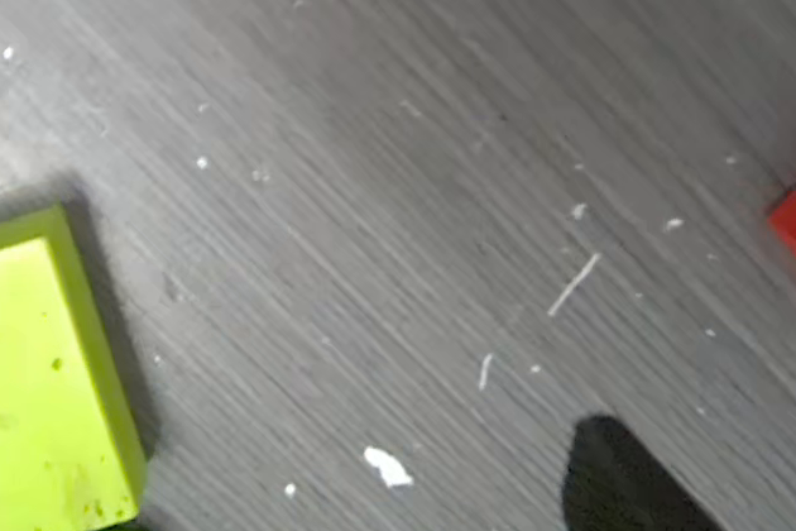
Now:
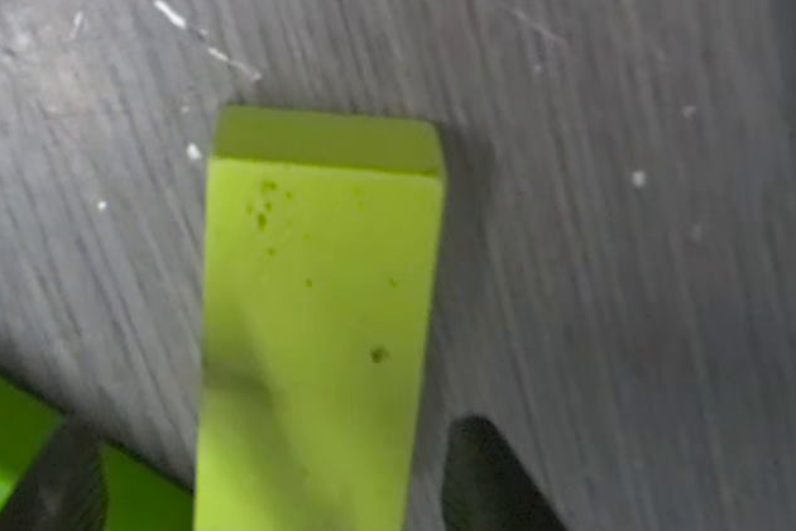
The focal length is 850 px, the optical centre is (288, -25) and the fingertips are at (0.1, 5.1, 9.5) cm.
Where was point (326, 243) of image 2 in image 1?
out of view
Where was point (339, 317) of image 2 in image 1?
[24, 349]
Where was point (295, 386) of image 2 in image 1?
[16, 408]
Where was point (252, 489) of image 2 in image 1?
[19, 494]
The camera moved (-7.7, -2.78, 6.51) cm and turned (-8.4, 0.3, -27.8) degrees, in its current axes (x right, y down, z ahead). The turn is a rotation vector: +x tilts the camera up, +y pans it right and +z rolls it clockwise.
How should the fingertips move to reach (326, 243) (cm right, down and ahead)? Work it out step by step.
Same point in image 1: out of view, so can't triangulate
Depth by eye ≈ 10.5 cm
Right of the camera ≈ 0.5 cm
Down from the camera ≈ 3.1 cm
Offset = (right, down, depth) - fingertips = (0.5, 3.1, 10.5) - (0.1, 5.1, 9.5) = (0.4, -2.0, 1.0) cm
Between the fingers? no
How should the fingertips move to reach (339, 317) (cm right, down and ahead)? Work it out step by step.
Same point in image 1: (24, 349)
Lens distortion: small
With the camera's turn undone = (24, 349) rotated by (8.4, -0.3, 27.8) degrees = (-80, 56)
Parallax in x = -80 - 339 = -419 px
Pixels from centre = -80 - 288 = -368 px
Depth = (focal length * move right - pixels from centre * move ahead) / parallax = (850 * (-7.7) - (-368) * 6.51) / (-419) = (-6545 - (-2395.68)) / (-419) = -4149.32 / (-419) = 9.9 cm
Right of the camera ≈ 0.6 cm
Down from the camera ≈ 3.7 cm
Offset = (right, down, depth) - fingertips = (0.6, 3.7, 9.9) - (0.1, 5.1, 9.5) = (0.5, -1.4, 0.4) cm
Between the fingers? maybe
